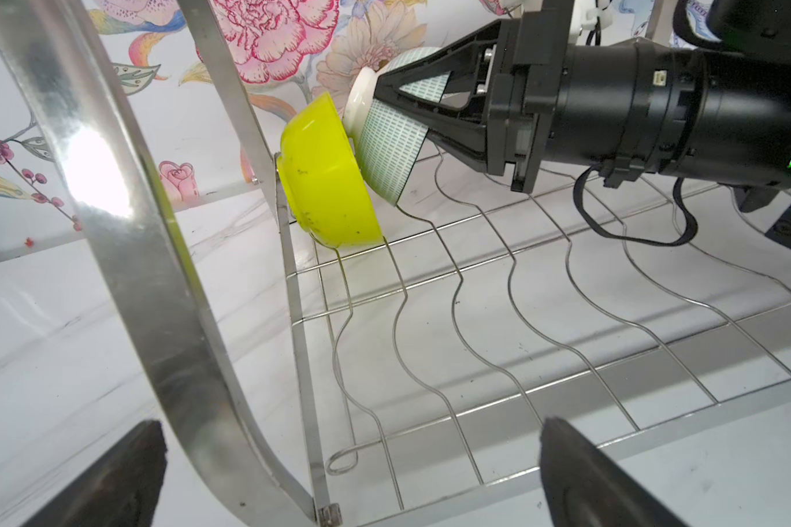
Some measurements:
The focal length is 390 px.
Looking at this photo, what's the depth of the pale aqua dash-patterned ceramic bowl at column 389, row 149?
24.9 cm

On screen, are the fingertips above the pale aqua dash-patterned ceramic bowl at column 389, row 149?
No

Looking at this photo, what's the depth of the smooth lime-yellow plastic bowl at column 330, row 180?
24.3 cm

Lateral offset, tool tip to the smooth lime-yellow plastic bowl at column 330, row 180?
Left 1.1 cm

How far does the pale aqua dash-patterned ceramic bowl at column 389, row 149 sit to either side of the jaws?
Right 2.6 cm

